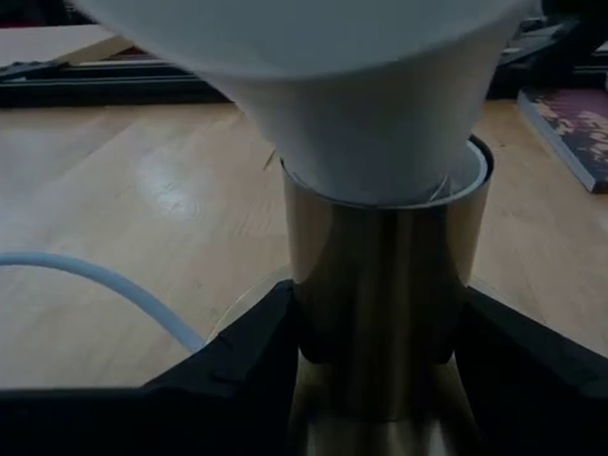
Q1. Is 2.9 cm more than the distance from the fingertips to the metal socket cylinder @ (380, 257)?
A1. No

